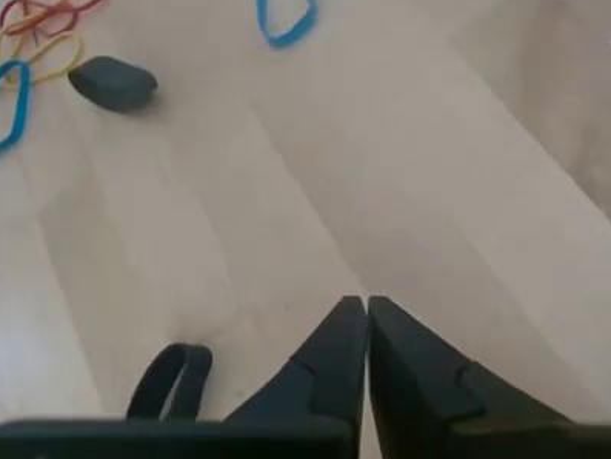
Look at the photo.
Work out whether the point at (237, 314) or the point at (0, 94) is the more distant one.
the point at (0, 94)
Compare the depth of the point at (205, 314) and the point at (545, 242); which is closer to the camera?
the point at (545, 242)
Say which is nearer to the lens: the point at (207, 202) or the point at (587, 350).
the point at (587, 350)
Find the distance between the point at (93, 285) and the camera.
266 mm
Compute the norm of the vector from the point at (0, 94) to the point at (587, 350).
370 mm
